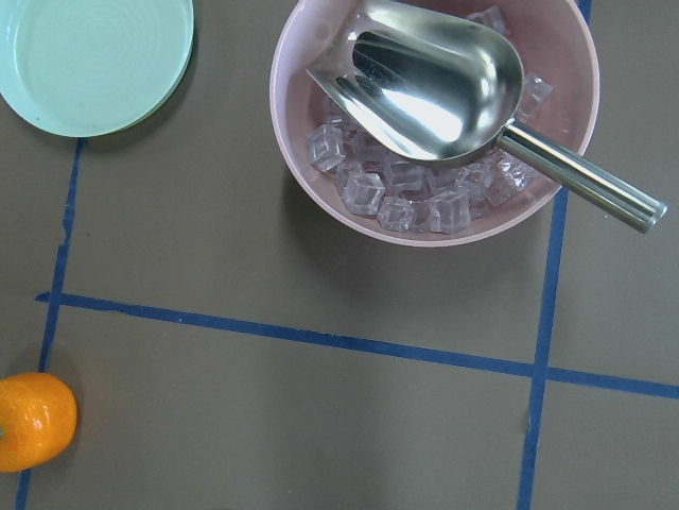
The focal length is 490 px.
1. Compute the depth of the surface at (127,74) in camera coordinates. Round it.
about 42 cm
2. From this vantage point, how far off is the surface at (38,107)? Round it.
about 42 cm
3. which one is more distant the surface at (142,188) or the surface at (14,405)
the surface at (142,188)
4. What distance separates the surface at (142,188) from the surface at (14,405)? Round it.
about 19 cm
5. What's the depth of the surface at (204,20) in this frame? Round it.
about 42 cm
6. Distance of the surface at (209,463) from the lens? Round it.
about 39 cm
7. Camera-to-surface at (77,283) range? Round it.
about 41 cm
